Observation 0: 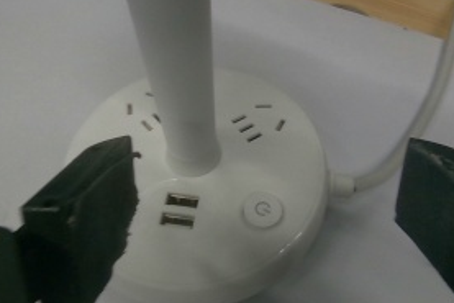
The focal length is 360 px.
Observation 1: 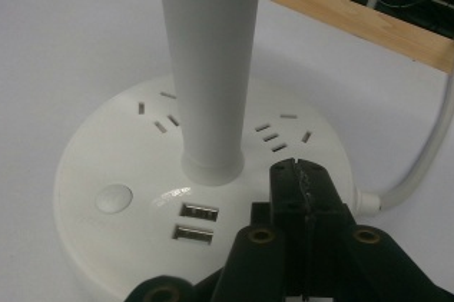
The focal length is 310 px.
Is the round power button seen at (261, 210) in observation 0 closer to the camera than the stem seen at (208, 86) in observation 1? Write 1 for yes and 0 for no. 0
